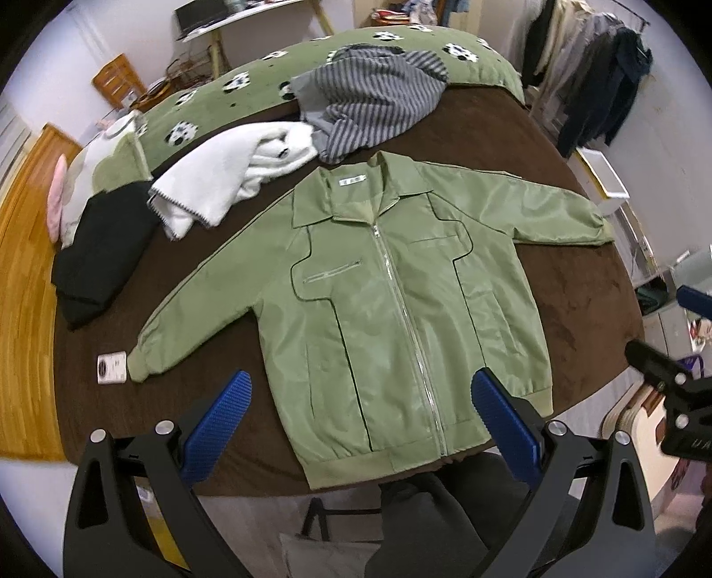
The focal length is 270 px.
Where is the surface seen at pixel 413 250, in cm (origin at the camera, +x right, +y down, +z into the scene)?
(11.1, -8.8, 53.7)

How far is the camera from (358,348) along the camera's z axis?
0.48 metres

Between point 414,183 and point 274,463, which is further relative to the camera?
point 414,183

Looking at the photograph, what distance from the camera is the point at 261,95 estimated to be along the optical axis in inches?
24.90

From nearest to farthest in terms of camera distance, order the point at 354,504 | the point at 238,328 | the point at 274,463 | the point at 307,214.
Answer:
the point at 274,463
the point at 238,328
the point at 307,214
the point at 354,504

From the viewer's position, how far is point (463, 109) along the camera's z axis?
68.3 cm

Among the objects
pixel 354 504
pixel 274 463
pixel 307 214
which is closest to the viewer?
pixel 274 463

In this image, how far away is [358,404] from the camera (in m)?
0.44

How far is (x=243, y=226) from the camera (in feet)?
1.99

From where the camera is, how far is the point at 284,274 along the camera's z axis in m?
0.54

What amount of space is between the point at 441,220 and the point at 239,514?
1210 millimetres

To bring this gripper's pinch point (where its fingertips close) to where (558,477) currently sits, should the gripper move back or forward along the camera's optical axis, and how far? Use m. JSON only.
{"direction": "back", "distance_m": 0.087}

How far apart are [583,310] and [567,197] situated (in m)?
0.30

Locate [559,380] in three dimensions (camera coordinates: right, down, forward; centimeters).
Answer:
(40.8, 17.5, 42.1)

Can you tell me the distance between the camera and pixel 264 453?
1.412 feet

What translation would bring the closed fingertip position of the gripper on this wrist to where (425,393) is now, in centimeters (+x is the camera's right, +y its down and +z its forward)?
(11.5, 13.2, 30.0)

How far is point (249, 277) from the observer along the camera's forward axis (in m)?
0.54

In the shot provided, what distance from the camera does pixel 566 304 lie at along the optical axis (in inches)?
18.43

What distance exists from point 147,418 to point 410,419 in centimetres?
60.1

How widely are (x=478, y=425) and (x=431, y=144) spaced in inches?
26.81

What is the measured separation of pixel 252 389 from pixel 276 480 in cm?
18.7

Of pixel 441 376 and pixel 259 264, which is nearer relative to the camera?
pixel 441 376

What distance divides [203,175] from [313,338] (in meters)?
0.51

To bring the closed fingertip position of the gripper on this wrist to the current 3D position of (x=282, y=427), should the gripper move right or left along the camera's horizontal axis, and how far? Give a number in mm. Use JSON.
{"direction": "left", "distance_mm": 137}

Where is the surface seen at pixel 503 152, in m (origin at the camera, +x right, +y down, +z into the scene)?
(0.410, -0.401, 0.617)

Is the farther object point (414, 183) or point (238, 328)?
point (414, 183)

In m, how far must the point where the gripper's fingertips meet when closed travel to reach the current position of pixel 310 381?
0.37
